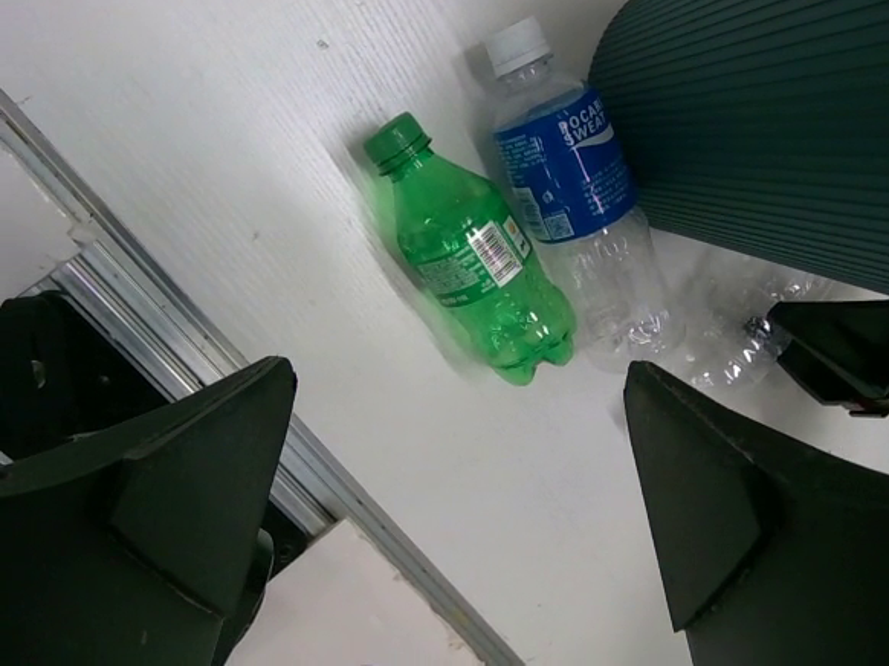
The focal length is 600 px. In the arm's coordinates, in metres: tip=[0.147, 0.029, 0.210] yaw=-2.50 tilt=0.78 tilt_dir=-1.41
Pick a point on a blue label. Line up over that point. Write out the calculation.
Blue label: at (573, 200)
Spot straight below the gripper: (317, 266)
Offset right in the image ≈ 0.126 m
Offset up in the image ≈ 0.035 m
Image right, in the arm's axes = (cos(yaw), sin(yaw)) = (cos(-2.50), sin(-2.50)) = (-0.801, -0.598)
Image up, in the arm's axes = (-sin(yaw), cos(yaw)) = (0.598, -0.801)
Move = offset right × image right + offset up × image up = 0.126 × (-0.801, -0.598) + 0.035 × (0.598, -0.801) = (-0.080, -0.103) m
Target = tip + move = (0.147, 0.029) + (-0.080, -0.103) = (0.067, -0.074) m
Distance to move = √((-0.080)² + (-0.103)²) = 0.130 m
Lined up to begin with (within 0.02 m)? 0.130 ≥ 0.02, so no
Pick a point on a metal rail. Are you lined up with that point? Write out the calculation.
Metal rail: at (184, 376)
Spot straight below the gripper: (317, 266)
Offset right in the image ≈ -0.072 m
Offset up in the image ≈ -0.055 m
Image right, in the arm's axes = (cos(yaw), sin(yaw)) = (cos(-2.50), sin(-2.50)) = (-0.801, -0.598)
Image up, in the arm's axes = (-sin(yaw), cos(yaw)) = (0.598, -0.801)
Move = offset right × image right + offset up × image up = -0.072 × (-0.801, -0.598) + (-0.055) × (0.598, -0.801) = (0.025, 0.087) m
Target = tip + move = (0.147, 0.029) + (0.025, 0.087) = (0.172, 0.116) m
Distance to move = √(0.025² + 0.087²) = 0.091 m
Lined up (within 0.02 m)? 0.091 ≥ 0.02, so no
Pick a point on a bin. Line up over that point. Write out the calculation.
Bin: at (810, 100)
Spot straight below the gripper: (317, 266)
Offset right in the image ≈ 0.150 m
Offset up in the image ≈ 0.075 m
Image right, in the arm's axes = (cos(yaw), sin(yaw)) = (cos(-2.50), sin(-2.50)) = (-0.801, -0.598)
Image up, in the arm's axes = (-sin(yaw), cos(yaw)) = (0.598, -0.801)
Move = offset right × image right + offset up × image up = 0.150 × (-0.801, -0.598) + 0.075 × (0.598, -0.801) = (-0.075, -0.150) m
Target = tip + move = (0.147, 0.029) + (-0.075, -0.150) = (0.072, -0.121) m
Distance to move = √((-0.075)² + (-0.150)²) = 0.168 m
Lined up to begin with (within 0.02 m)? 0.168 ≥ 0.02, so no
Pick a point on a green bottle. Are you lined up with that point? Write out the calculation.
Green bottle: at (465, 261)
Spot straight below the gripper: (317, 266)
Offset right in the image ≈ 0.063 m
Offset up in the image ≈ 0.006 m
Image right, in the arm's axes = (cos(yaw), sin(yaw)) = (cos(-2.50), sin(-2.50)) = (-0.801, -0.598)
Image up, in the arm's axes = (-sin(yaw), cos(yaw)) = (0.598, -0.801)
Move = offset right × image right + offset up × image up = 0.063 × (-0.801, -0.598) + 0.006 × (0.598, -0.801) = (-0.047, -0.042) m
Target = tip + move = (0.147, 0.029) + (-0.047, -0.042) = (0.100, -0.013) m
Distance to move = √((-0.047)² + (-0.042)²) = 0.063 m
Lined up (within 0.02 m)? 0.063 ≥ 0.02, so no
